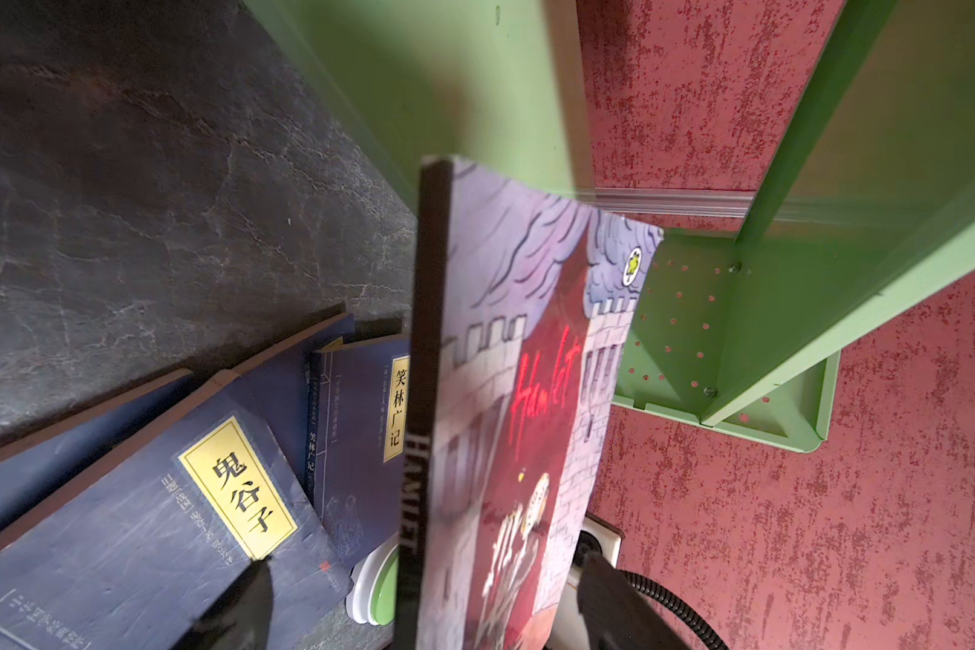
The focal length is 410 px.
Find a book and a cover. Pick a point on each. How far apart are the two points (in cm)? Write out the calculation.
Book: pixel (360, 372), depth ≈ 31.4 cm
Cover: pixel (82, 601), depth ≈ 17.6 cm
Difference in the image plane ≈ 12.9 cm
Depth difference = 31.4 - 17.6 = 13.8 cm
Distance = sqrt(difference in the image plane^2 + depth difference^2) = sqrt(12.9^2 + 13.8^2) = 18.9 cm
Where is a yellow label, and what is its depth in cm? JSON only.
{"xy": [223, 465], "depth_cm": 21.3}
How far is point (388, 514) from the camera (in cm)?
38.8
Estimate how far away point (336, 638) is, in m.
0.39
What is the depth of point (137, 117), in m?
0.18
